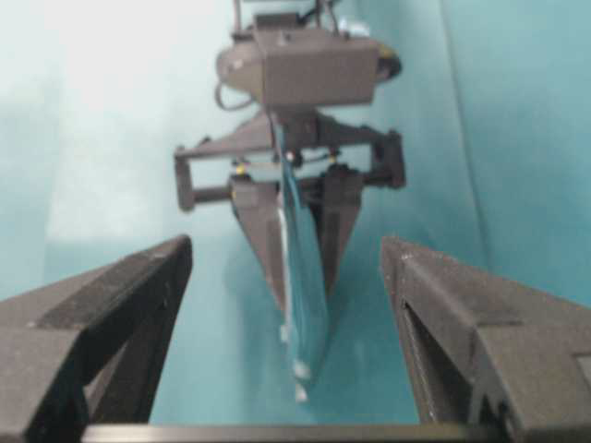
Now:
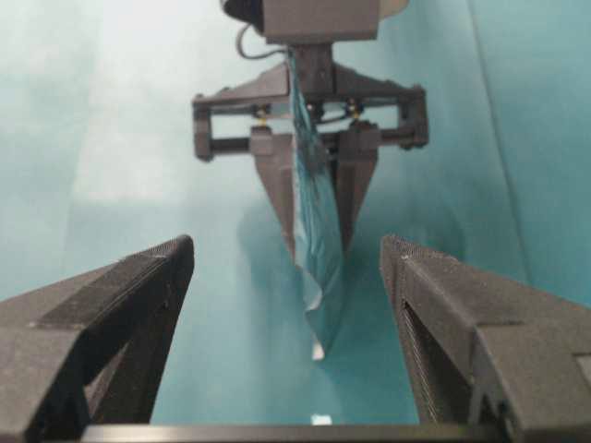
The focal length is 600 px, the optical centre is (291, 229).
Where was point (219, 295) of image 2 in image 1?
[201, 335]
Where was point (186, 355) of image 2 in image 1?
[171, 397]
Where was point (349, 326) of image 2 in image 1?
[329, 362]
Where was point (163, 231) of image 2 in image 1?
hidden
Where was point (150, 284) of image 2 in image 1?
on the gripper
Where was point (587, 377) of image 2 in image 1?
on the gripper
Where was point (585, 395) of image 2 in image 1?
on the gripper
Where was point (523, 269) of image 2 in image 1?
hidden
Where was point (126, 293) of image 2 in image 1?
on the gripper
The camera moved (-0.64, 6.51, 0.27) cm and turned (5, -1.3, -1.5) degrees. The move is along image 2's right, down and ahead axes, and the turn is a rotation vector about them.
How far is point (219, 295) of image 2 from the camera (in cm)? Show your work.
In image 1: (201, 335)
Lens distortion: small
Without the rotation = (201, 335) rotated by (-5, 1.3, 1.5) degrees = (210, 387)
Shift in y = 387 - 295 = 92 px
Pixels from centre = 387 - 229 = 158 px
Depth = (focal length · move down - pixels from centre · move ahead) / shift = (600 · 6.51 - 158 · 0.27) / 92 = (3906 - 42.66) / 92 = 3863.34 / 92 = 42.0 cm
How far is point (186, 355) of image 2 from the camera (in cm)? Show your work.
In image 1: (171, 397)
Lens distortion: small
Without the rotation = (171, 397) rotated by (-5, 1.3, 1.5) degrees = (177, 451)
Shift in y = 451 - 355 = 96 px
Pixels from centre = 451 - 229 = 222 px
Depth = (focal length · move down - pixels from centre · move ahead) / shift = (600 · 6.51 - 222 · 0.27) / 96 = (3906 - 59.94) / 96 = 3846.06 / 96 = 40.1 cm
